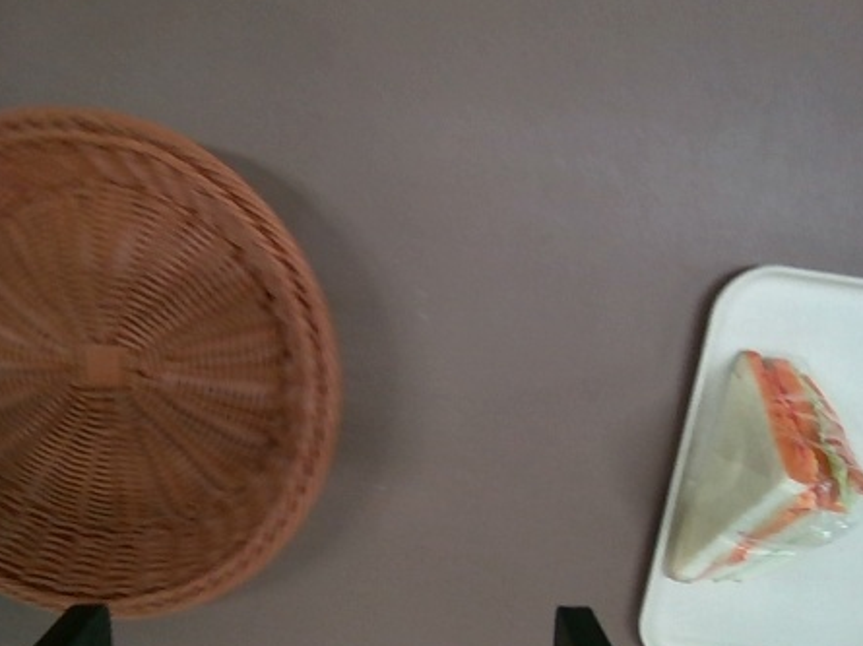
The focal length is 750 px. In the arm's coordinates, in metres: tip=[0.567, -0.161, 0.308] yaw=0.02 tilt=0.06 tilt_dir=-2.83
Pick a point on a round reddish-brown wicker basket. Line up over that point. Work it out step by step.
Round reddish-brown wicker basket: at (90, 354)
Going straight down, the gripper lands at: (401, 366)
Offset right in the picture ≈ -0.193 m
Offset up in the picture ≈ 0.010 m
Picture right, in the arm's axes = (cos(yaw), sin(yaw)) = (cos(0.02), sin(0.02)) = (1.000, 0.020)
Picture up, in the arm's axes = (-sin(yaw), cos(yaw)) = (-0.020, 1.000)
Move = offset right × picture right + offset up × picture up = -0.193 × (1.000, 0.020) + 0.010 × (-0.020, 1.000) = (-0.193, 0.006) m
Goal = tip + move = (0.567, -0.161) + (-0.193, 0.006) = (0.374, -0.155) m
Length of the move = √((-0.193)² + 0.006²) = 0.193 m
Already lined up (within 0.02 m)? 0.193 ≥ 0.02, so no
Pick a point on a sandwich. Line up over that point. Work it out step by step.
Sandwich: at (768, 470)
Going straight down, the gripper lands at: (401, 366)
Offset right in the picture ≈ 0.189 m
Offset up in the picture ≈ -0.038 m
Picture right, in the arm's axes = (cos(yaw), sin(yaw)) = (cos(0.02), sin(0.02)) = (1.000, 0.020)
Picture up, in the arm's axes = (-sin(yaw), cos(yaw)) = (-0.020, 1.000)
Move = offset right × picture right + offset up × picture up = 0.189 × (1.000, 0.020) + (-0.038) × (-0.020, 1.000) = (0.190, -0.034) m
Goal = tip + move = (0.567, -0.161) + (0.190, -0.034) = (0.757, -0.195) m
Length of the move = √(0.190² + (-0.034)²) = 0.193 m
Already lined up (within 0.02 m)? 0.193 ≥ 0.02, so no
